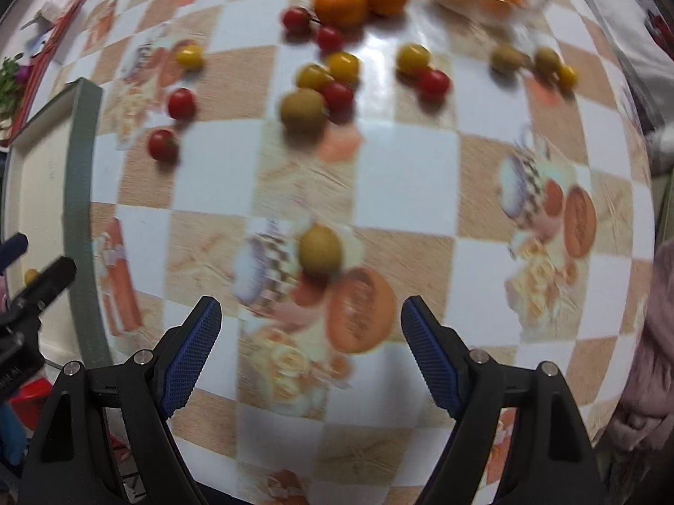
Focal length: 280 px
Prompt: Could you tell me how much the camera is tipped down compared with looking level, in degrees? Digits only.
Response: 85

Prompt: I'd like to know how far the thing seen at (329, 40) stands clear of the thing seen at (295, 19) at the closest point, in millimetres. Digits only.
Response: 14

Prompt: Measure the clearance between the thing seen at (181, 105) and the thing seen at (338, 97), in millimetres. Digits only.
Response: 94

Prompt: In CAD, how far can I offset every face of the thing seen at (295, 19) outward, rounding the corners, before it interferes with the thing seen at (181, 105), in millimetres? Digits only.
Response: 82

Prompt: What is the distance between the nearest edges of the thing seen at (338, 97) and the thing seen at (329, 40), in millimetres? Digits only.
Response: 33

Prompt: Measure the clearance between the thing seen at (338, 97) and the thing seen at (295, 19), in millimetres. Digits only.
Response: 60

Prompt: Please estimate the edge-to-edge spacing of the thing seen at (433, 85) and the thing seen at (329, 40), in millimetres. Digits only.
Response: 55

